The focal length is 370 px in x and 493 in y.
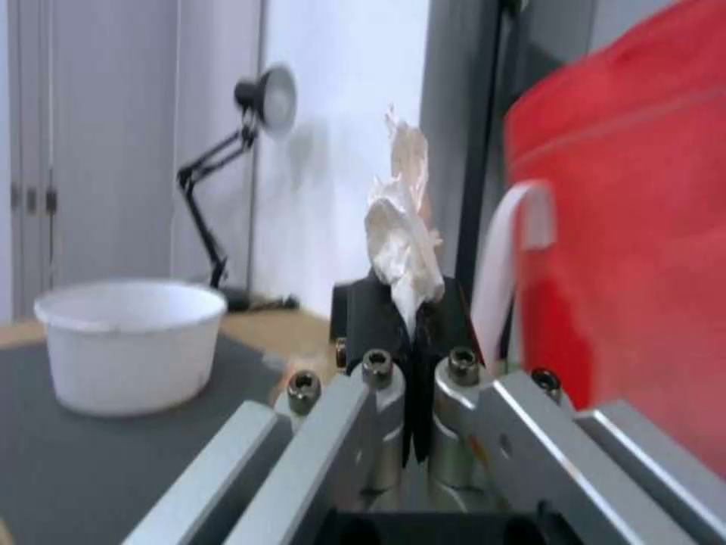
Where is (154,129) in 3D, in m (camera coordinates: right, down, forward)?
(-0.698, -0.364, 1.222)

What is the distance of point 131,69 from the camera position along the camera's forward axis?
1.12 meters

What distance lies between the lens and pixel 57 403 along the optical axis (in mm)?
475

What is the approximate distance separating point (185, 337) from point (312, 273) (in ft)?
1.82

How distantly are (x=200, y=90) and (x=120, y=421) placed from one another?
0.98 metres

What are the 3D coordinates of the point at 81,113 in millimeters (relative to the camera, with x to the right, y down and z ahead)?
(-785, -335, 1015)

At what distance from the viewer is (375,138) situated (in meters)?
0.87

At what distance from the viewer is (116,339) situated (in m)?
0.42

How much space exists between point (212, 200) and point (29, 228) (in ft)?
1.49

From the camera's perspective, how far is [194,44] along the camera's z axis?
1207 mm

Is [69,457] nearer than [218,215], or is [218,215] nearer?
[69,457]

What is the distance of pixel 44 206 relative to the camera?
37.52 inches

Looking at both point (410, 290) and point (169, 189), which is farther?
point (169, 189)

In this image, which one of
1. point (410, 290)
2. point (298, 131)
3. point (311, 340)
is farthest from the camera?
point (298, 131)

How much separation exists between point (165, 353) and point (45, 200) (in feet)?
2.63

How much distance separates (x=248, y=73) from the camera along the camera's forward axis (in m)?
1.07

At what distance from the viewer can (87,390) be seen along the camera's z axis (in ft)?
1.44
